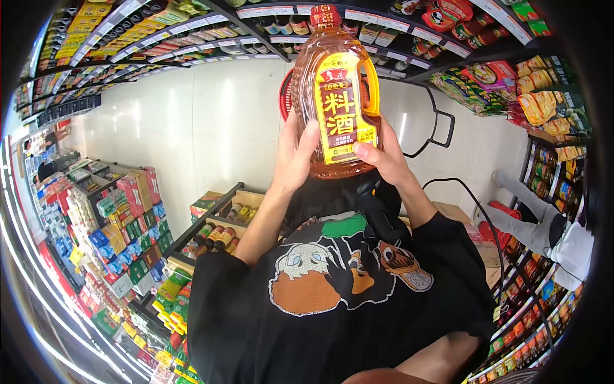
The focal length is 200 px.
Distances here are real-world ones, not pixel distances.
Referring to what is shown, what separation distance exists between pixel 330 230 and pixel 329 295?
0.373 ft

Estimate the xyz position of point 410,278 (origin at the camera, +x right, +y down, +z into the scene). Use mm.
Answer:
(153, 127, 217)

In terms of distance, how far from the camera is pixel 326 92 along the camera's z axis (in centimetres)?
19.8

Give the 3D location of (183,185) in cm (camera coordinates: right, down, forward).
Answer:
(-105.4, -1.0, 155.8)

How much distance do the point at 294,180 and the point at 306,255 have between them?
106 mm

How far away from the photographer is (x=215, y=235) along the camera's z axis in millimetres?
948

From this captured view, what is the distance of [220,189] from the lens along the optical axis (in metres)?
1.555

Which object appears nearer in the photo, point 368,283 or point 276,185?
point 368,283

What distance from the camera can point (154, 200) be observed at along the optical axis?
5.168ft

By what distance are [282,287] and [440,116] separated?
1.354 meters

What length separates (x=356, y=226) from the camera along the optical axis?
0.295 m

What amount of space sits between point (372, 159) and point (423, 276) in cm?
19.3

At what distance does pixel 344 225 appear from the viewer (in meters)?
0.305

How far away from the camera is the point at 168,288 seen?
60.4 centimetres

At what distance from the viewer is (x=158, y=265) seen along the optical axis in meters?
1.608

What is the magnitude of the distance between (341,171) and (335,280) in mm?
151

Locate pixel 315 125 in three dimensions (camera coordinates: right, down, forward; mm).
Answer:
(17, -65, 205)

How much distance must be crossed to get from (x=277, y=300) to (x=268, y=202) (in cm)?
15.4

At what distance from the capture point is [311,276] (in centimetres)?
23.0
